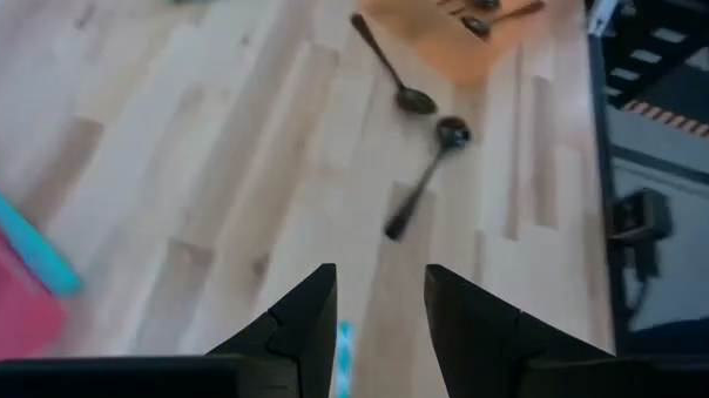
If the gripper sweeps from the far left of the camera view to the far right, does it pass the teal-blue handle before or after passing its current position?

before

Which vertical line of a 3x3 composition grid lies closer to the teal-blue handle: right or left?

left

